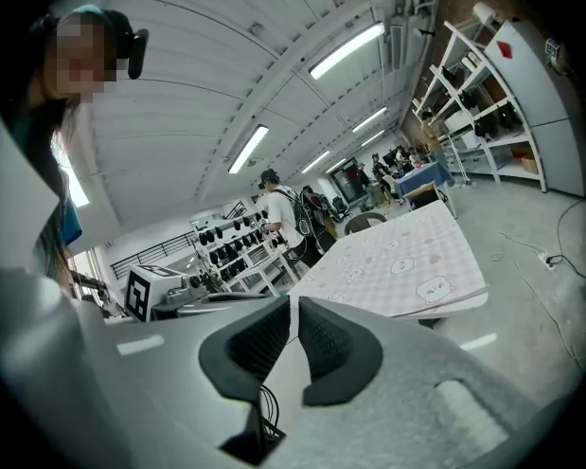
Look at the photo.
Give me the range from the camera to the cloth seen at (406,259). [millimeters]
398 millimeters
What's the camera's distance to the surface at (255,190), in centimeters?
452.5 centimeters
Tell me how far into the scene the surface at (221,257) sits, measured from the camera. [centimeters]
272.8 centimeters
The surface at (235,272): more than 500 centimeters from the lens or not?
no
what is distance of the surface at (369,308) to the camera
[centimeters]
32.7 centimeters
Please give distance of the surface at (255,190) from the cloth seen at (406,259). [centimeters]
469.2 centimeters
